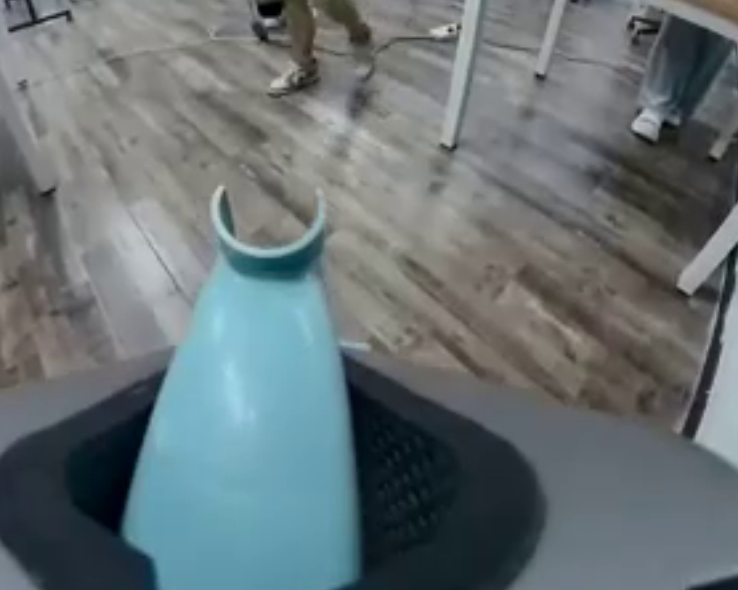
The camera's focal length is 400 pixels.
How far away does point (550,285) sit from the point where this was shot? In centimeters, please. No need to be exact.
Around 116cm
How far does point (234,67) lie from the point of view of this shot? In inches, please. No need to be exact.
Around 66in
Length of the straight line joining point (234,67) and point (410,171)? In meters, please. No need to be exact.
Around 1.10m
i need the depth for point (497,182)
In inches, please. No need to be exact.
Around 54in
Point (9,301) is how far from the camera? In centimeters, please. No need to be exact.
Around 90cm
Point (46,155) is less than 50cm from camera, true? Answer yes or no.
No
